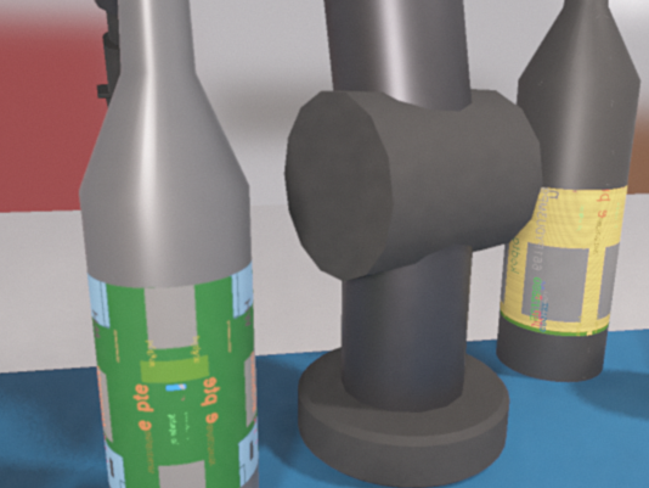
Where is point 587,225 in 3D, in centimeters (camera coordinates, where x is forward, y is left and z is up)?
(45.6, -19.5, 1.4)

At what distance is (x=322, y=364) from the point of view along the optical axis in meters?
0.445

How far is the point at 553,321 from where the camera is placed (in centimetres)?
47.9

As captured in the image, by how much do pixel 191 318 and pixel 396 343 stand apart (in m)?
0.147

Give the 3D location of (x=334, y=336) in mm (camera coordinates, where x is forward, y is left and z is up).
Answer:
(2371, -40, -354)

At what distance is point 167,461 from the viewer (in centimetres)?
28.3

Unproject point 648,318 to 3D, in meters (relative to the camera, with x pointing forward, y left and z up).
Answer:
(2.544, -1.343, -0.307)

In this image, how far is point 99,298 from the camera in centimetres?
27.2

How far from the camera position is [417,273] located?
35.8cm

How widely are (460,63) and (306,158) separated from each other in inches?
4.09

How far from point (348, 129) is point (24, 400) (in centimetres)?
32.4

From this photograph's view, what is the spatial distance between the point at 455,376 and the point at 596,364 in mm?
173

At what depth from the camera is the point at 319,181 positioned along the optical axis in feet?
1.192

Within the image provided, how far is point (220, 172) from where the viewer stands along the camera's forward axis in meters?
0.267

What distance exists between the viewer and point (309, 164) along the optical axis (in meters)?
0.369

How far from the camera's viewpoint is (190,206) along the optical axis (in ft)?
0.838
